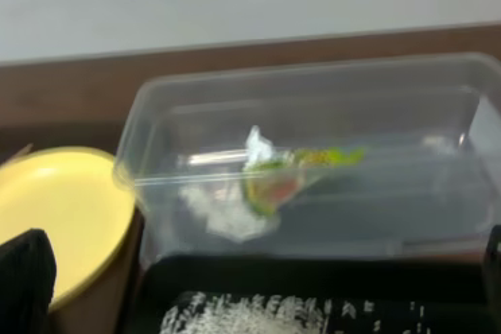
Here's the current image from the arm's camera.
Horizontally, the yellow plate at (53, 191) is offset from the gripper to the left.
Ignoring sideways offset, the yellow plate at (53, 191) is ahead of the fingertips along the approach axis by 28.9 cm.
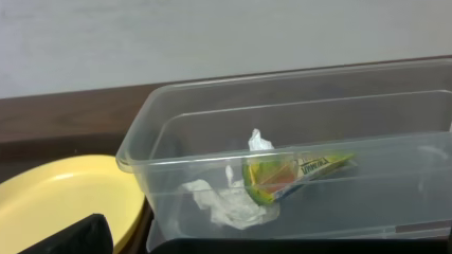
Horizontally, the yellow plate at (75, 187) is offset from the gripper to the left.
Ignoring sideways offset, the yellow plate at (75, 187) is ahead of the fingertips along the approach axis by 24.1 cm.
